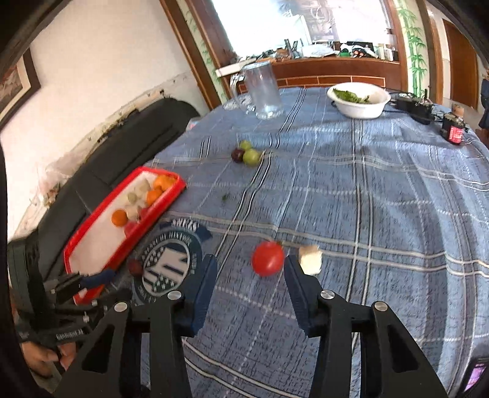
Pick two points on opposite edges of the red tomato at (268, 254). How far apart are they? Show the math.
Physical size ≈ 3.3 cm
Edge pixels: (268, 241), (268, 276)
Apparent size = 276 − 241 = 35 px
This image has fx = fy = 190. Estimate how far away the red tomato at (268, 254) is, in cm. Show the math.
Distance = focal length × physical size ÷ apparent size = 190 × 3.3 ÷ 35 = 17.9 cm
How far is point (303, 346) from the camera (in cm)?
12.4
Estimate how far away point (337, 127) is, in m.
0.285
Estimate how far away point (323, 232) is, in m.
0.194
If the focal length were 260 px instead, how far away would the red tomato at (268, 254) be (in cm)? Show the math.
Distance = focal length × physical size ÷ apparent size = 260 × 3.3 ÷ 35 = 24.5 cm
